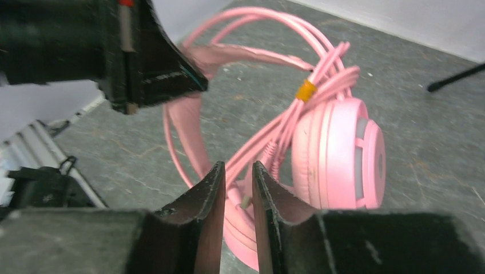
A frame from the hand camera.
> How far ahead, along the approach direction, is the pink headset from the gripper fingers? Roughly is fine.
17 mm
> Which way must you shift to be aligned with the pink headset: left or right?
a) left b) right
b) right
